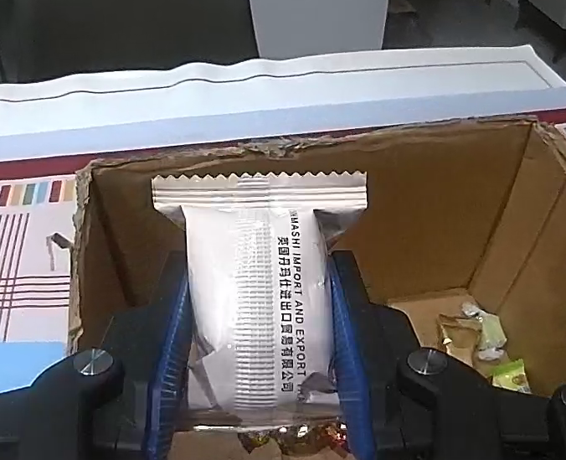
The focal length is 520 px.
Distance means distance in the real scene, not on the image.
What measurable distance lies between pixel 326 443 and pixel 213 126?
31.1 cm

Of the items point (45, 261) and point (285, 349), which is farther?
point (45, 261)

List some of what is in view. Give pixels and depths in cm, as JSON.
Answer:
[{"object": "upright white foil snack packet", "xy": [257, 303], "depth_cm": 9.9}, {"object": "open brown cardboard box", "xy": [542, 211], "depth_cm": 26.0}]

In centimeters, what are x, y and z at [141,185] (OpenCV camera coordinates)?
(-6.2, -1.8, 22.0)

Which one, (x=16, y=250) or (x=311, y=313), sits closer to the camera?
(x=311, y=313)

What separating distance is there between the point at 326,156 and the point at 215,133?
25.7 cm

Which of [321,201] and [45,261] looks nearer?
[321,201]

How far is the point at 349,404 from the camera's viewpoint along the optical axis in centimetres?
8.6

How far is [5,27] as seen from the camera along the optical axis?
1.266 metres

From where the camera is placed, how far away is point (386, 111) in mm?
504

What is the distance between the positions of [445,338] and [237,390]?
238 millimetres

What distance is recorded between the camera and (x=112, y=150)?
0.446 m

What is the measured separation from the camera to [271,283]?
0.330 ft

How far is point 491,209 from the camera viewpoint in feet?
0.950

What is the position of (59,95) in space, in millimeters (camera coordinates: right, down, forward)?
(-241, -138, 503)

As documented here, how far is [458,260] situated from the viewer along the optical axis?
319mm

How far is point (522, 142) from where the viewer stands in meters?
0.255

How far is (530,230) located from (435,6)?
250.2 centimetres
